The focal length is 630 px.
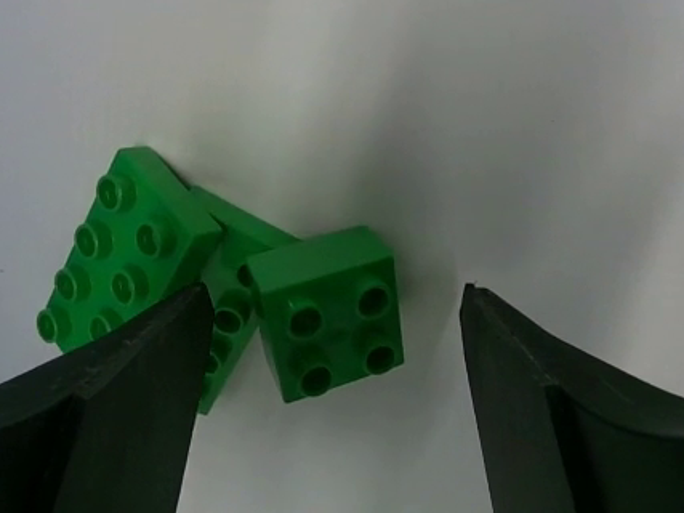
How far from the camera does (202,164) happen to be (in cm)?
15.6

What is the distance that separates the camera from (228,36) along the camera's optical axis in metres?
0.14

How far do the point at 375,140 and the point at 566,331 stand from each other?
7.1cm

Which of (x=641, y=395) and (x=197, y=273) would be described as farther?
(x=197, y=273)

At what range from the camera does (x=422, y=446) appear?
190 millimetres

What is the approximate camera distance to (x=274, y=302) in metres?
0.14

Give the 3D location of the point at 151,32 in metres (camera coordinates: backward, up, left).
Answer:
(-0.142, 0.051, 0.044)

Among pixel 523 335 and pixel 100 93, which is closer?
pixel 523 335

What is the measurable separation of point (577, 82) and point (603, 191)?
27 millimetres

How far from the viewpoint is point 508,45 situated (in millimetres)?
131

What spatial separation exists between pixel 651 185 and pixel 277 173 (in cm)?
8.8

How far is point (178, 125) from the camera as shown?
0.15m

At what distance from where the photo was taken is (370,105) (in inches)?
5.59

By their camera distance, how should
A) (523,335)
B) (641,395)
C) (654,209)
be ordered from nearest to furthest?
1. (641,395)
2. (523,335)
3. (654,209)

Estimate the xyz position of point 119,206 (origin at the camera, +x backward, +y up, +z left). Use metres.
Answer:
(-0.147, 0.012, 0.052)

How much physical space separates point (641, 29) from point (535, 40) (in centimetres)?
2.1

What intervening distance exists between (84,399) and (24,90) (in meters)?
0.10

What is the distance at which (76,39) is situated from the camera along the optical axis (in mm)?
145

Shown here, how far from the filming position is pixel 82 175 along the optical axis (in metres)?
0.16

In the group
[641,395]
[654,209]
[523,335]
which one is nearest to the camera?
[641,395]

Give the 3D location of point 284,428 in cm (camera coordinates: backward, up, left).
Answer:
(-19.5, -5.2, 1.8)

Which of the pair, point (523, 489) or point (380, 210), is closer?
point (523, 489)

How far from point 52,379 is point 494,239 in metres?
0.10
